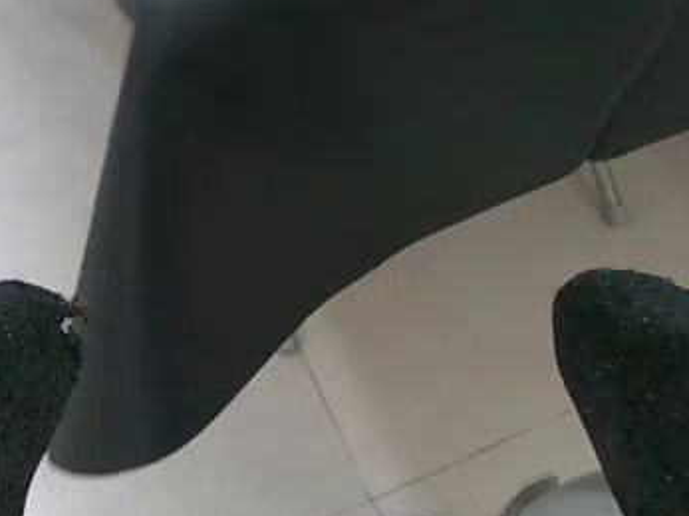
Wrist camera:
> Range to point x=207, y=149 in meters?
Roughly 0.233 meters
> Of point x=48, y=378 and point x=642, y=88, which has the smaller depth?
Point x=48, y=378
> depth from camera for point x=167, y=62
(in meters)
Roughly 0.204 meters
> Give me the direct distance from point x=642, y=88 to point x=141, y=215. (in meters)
Roughly 0.206 meters
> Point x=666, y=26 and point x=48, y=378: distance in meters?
Roughly 0.273 meters
